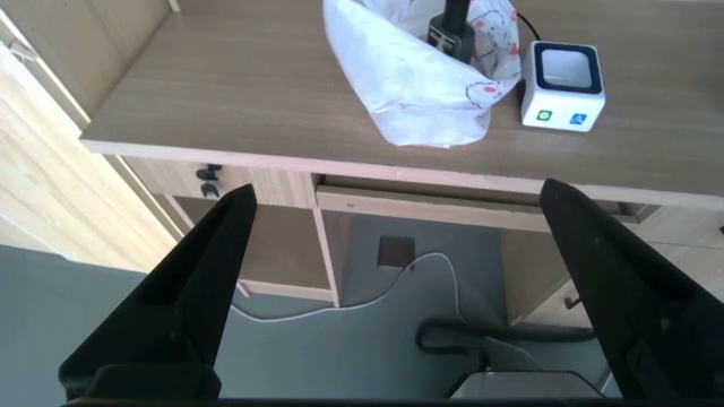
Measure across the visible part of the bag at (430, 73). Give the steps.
True size ≈ 22.7 cm
Edge pixels: (345, 73), (519, 73)
Size in the image = 519 - 345 = 174 px
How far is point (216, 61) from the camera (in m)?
0.611
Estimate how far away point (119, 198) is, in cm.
72.1
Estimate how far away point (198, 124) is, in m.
0.528
